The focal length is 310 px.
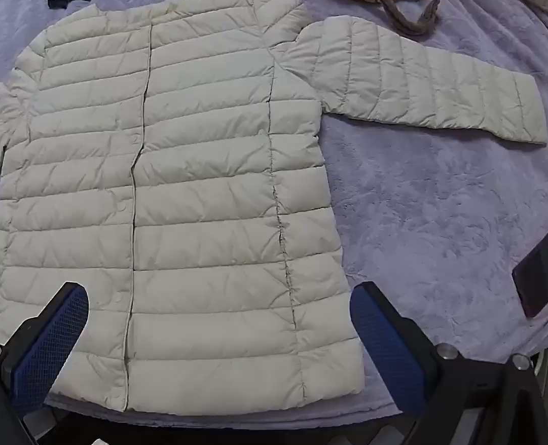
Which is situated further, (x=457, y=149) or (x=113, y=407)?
(x=457, y=149)

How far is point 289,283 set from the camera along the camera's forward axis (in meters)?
0.280

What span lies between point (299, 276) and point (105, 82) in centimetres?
30.9

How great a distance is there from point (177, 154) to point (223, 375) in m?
0.221

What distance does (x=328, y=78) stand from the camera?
0.321 m

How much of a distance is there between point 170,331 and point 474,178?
0.395 meters

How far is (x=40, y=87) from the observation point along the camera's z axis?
0.299 m

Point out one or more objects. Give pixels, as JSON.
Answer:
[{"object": "dark phone", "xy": [547, 264]}]

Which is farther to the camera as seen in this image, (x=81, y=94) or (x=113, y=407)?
(x=81, y=94)

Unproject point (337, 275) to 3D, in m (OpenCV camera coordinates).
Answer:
(0.060, 0.049, 0.285)

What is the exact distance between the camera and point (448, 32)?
0.396 meters

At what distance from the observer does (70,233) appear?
0.271 meters

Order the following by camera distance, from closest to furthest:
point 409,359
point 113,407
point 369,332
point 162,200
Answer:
1. point 409,359
2. point 369,332
3. point 113,407
4. point 162,200

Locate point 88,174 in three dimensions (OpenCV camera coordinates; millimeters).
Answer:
(-199, -50, 292)

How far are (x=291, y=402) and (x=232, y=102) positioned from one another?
0.964ft

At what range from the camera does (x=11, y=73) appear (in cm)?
32.2

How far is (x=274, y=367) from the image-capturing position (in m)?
0.246

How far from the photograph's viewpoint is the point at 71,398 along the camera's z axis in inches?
8.49
